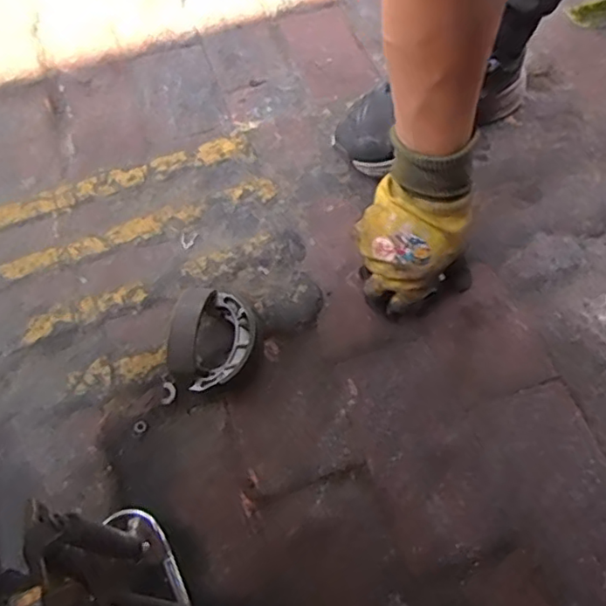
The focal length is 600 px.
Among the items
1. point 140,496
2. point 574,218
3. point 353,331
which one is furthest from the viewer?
point 574,218

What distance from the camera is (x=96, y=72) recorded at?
30.92 inches

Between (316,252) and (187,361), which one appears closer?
(187,361)

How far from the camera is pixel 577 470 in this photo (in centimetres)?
51.0

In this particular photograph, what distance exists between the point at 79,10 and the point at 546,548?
87.5 cm

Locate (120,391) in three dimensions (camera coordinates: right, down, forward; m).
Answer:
(-0.169, 0.082, 0.551)

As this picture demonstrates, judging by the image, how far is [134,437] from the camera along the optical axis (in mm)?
541

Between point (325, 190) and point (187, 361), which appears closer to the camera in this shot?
point (187, 361)

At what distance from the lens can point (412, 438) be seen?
52.4 cm

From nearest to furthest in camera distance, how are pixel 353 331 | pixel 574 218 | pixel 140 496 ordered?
pixel 140 496 < pixel 353 331 < pixel 574 218

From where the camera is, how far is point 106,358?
0.567m

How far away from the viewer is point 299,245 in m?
0.626

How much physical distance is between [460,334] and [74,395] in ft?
1.206

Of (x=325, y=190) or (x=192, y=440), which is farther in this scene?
(x=325, y=190)

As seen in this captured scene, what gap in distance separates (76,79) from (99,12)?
13.0cm

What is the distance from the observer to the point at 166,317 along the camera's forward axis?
0.590 metres

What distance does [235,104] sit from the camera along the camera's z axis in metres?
0.745

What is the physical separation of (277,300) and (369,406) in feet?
0.456

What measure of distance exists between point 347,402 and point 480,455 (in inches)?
4.88

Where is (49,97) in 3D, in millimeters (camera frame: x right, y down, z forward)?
(-325, -264, 763)

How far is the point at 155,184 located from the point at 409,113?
1.135 ft

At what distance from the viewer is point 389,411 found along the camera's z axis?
53.8 centimetres

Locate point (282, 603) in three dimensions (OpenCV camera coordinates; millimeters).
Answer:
(-16, 234, 462)
